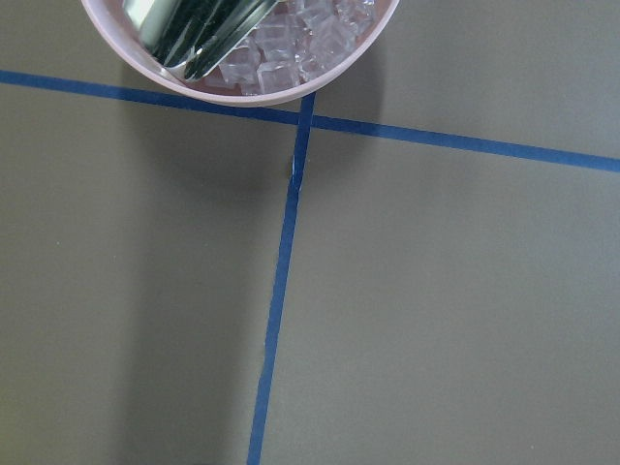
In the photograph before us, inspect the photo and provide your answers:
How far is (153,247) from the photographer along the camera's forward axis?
355 millimetres

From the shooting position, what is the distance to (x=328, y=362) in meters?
0.36

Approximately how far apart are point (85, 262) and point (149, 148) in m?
0.10

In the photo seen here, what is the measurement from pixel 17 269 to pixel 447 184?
0.35m

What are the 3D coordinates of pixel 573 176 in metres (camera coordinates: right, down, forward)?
(0.208, -0.043, 0.352)

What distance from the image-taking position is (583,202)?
1.156ft

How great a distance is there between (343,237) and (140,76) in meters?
0.20

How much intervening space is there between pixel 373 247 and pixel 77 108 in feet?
0.85

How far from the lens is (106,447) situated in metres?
0.36

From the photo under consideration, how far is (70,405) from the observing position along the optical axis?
0.36 m

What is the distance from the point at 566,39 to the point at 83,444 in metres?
0.50

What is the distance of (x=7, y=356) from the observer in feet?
1.17

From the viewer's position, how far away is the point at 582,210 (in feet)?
1.16

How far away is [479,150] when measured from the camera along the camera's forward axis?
352 millimetres

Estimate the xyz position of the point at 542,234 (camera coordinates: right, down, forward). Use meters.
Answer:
(0.184, 0.003, 0.353)

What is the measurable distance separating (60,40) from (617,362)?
0.51 m

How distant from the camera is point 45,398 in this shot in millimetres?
357

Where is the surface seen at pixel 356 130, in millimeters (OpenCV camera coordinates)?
(36, -79, 352)
